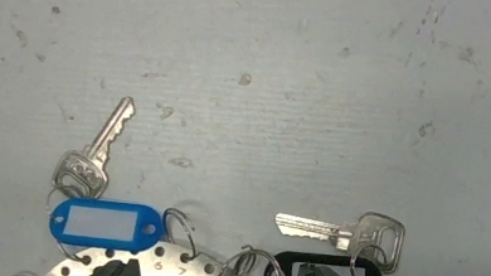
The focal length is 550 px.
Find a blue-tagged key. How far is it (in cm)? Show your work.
Pixel: (92, 222)
Edge pixels: (51, 218), (162, 229)
Size in pixels = sqrt((162 - 51)**2 + (229 - 218)**2) = 112 px
Real size ~ 5.0 cm
Depth = focal length * real size / size in pixels = 550 * 5.0 / 112 = 24.6 cm
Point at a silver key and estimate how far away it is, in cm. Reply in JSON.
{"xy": [81, 168], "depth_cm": 24.7}
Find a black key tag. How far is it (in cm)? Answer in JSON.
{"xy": [363, 266], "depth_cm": 22.5}
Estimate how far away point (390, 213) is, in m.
0.224
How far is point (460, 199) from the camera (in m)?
0.220
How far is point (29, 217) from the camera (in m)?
0.251
